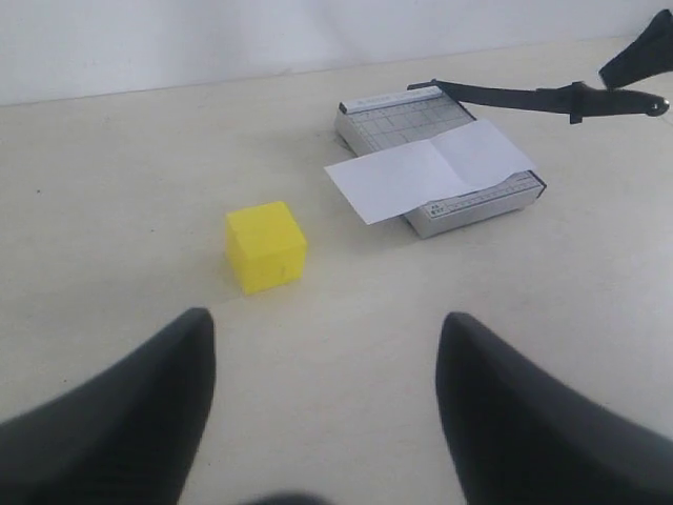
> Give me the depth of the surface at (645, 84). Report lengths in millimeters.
949 mm
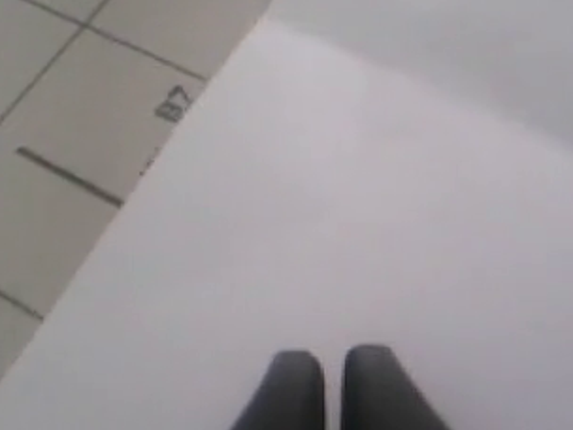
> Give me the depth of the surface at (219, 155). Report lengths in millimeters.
159 mm
